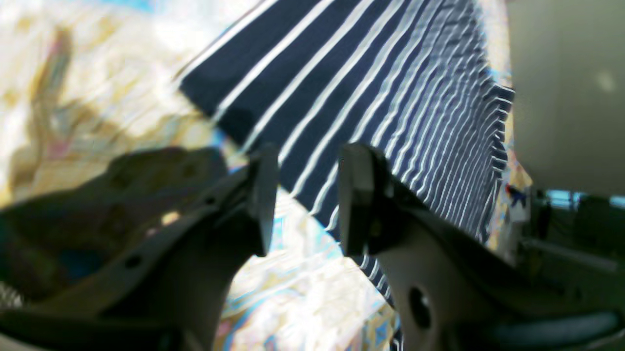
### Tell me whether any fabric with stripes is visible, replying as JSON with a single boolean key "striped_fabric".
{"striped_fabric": true}

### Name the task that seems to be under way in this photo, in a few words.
Handling or folding a garment

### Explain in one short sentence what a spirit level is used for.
A spirit level is used to check whether a surface is perfectly horizontal or vertical.

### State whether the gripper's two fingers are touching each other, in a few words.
No, they are apart.

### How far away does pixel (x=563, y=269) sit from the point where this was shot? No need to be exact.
150 cm

